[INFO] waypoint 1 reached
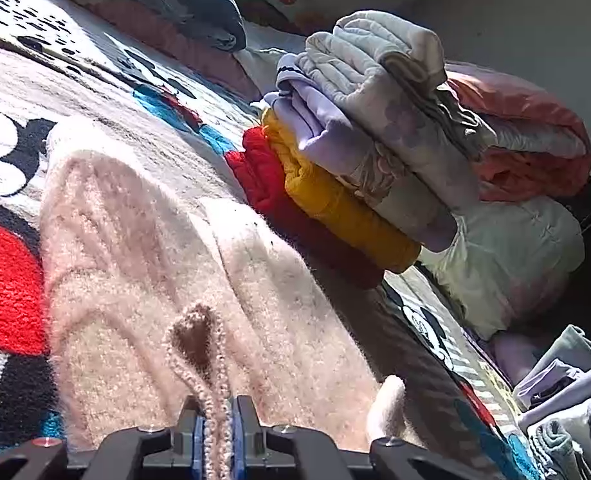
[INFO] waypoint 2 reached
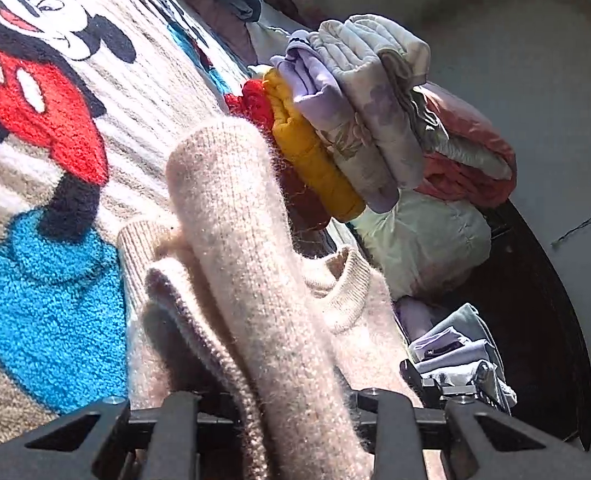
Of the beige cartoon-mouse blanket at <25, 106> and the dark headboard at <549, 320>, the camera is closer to the beige cartoon-mouse blanket.
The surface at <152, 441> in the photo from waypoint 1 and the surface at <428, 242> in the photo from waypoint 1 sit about 468 mm from each other.
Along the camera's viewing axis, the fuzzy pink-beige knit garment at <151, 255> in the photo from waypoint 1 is 208 mm out.
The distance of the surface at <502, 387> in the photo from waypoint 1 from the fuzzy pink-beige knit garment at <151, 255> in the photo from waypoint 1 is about 779 mm.
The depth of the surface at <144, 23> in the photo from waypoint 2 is 391 mm.
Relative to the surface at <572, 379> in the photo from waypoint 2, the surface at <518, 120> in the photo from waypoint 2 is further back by 467 mm.
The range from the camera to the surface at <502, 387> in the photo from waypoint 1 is 792 mm.
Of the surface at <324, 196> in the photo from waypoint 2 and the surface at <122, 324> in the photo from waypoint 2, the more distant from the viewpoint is the surface at <324, 196> in the photo from waypoint 2.
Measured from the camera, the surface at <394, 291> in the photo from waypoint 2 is 979 mm away.
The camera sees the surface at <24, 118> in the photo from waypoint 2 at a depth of 133 mm.
